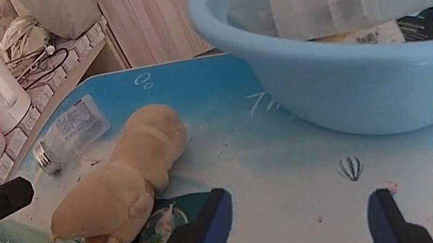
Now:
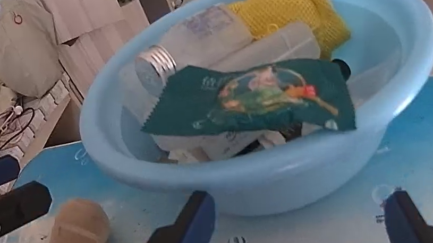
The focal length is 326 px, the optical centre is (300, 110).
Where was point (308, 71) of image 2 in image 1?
moved
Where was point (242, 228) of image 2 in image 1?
[354, 148]
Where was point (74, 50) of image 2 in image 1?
out of view
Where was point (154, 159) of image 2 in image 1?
[261, 71]
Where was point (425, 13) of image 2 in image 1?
out of view
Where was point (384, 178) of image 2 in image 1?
out of view
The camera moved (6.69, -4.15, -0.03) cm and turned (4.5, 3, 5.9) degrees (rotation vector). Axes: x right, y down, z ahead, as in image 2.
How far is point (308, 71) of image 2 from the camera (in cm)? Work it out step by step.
Same point in image 1: it moved, so can't triangulate
Depth by eye ~ 14.3 cm
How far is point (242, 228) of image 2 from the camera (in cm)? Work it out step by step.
Same point in image 1: (354, 148)
Lens distortion: too large to triangulate
Depth by eye ~ 20.9 cm
